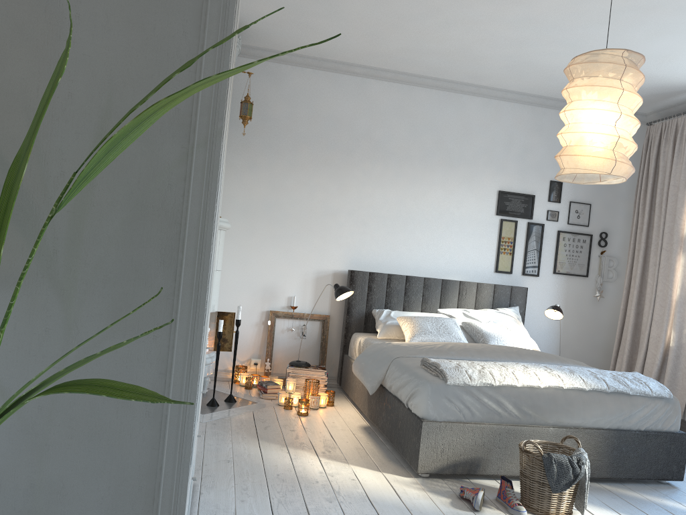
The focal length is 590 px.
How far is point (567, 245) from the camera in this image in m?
5.69

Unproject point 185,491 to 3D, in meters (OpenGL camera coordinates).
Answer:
(-0.37, -0.52, -1.39)

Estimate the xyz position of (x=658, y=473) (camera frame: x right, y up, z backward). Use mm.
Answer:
(1823, -1186, -3435)

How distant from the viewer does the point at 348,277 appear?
204 inches

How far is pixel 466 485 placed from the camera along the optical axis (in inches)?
124

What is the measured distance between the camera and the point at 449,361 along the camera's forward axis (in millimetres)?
3483

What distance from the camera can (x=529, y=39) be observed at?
13.9ft

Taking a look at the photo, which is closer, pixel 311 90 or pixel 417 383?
pixel 417 383

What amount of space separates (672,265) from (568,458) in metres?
2.89

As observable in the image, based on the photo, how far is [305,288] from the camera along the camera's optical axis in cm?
521

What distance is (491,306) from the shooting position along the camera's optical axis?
5.39 metres

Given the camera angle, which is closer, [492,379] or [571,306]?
[492,379]

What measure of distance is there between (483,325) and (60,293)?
393 centimetres

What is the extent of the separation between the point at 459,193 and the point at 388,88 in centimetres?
115

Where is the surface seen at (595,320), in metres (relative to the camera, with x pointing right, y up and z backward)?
(2.46, -0.51, -5.79)

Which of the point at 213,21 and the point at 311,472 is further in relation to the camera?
the point at 311,472

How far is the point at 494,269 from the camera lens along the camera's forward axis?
556cm

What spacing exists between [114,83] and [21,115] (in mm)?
210

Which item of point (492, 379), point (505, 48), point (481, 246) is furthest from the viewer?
point (481, 246)

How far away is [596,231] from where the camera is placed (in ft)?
18.9

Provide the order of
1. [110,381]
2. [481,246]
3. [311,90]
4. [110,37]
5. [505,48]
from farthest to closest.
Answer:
[481,246] → [311,90] → [505,48] → [110,37] → [110,381]

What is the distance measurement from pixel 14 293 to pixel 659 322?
5217 millimetres

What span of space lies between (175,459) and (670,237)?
16.1 ft
